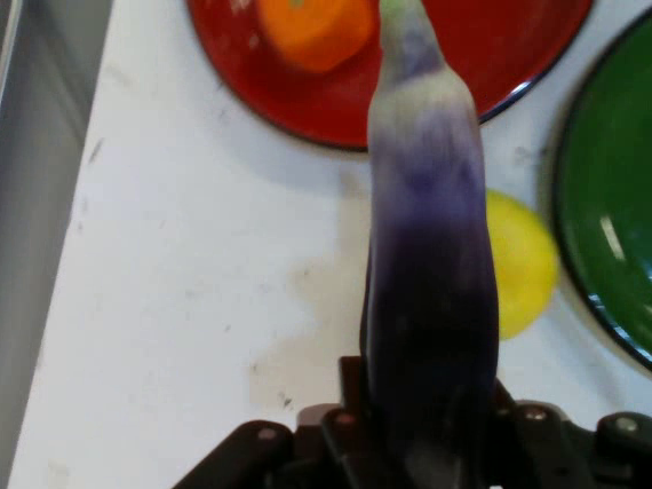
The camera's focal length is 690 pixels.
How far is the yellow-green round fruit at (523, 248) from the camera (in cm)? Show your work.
Real span ≈ 6.0 cm
Endpoints: (518, 202), (531, 321)
Apparent span = √((531 - 518)² + (321 - 202)²) = 120 px
Depth = focal length × real span / apparent span = 690 × 6.0 / 120 = 34.5 cm
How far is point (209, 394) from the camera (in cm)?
45.3
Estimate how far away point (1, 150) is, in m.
0.52
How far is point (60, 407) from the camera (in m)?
0.49
